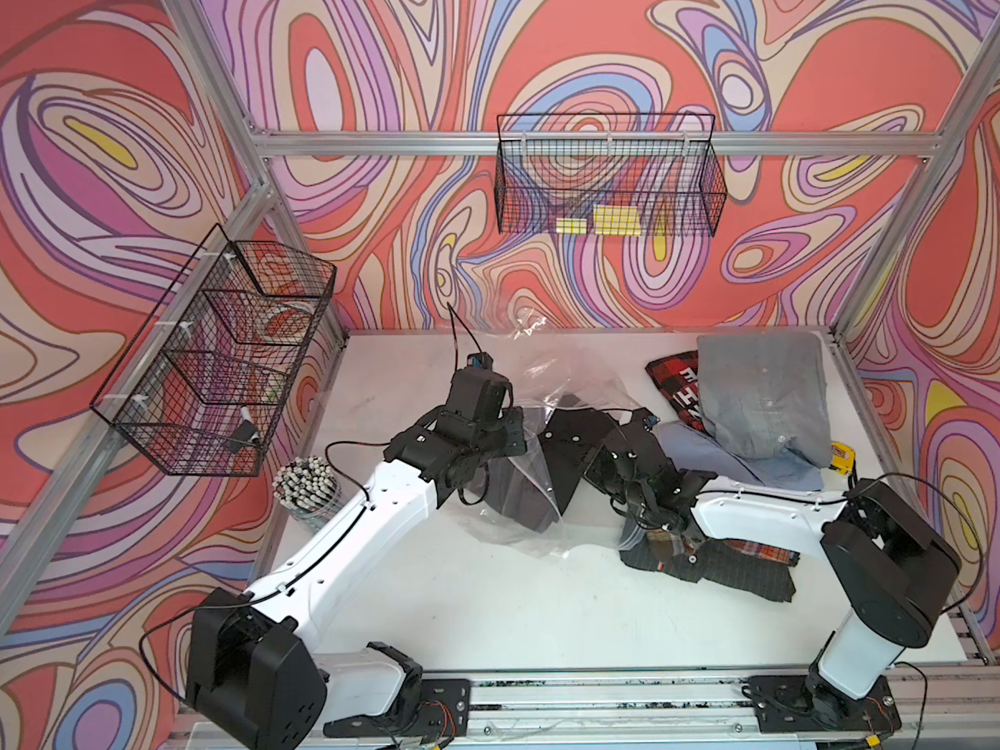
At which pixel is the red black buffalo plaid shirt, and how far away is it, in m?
(677, 377), 1.088 m
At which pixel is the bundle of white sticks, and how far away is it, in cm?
(308, 483), 76.9 cm
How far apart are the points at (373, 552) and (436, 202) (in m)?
0.749
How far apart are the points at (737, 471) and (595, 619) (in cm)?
33.8
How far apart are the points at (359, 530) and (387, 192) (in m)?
0.742
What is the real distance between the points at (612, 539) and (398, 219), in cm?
74.1
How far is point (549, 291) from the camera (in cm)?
119.4
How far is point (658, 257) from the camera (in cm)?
112.9
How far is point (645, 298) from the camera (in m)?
1.210
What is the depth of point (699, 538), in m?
0.649
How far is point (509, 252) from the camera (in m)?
1.118
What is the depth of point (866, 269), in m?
1.129
